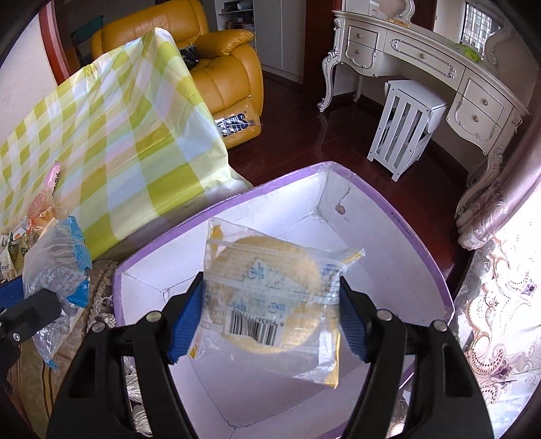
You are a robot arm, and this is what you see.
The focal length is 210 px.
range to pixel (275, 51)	60.7 inches.
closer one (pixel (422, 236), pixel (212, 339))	Pixel (212, 339).
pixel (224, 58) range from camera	31.4 inches.
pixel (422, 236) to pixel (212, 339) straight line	41.7 inches.
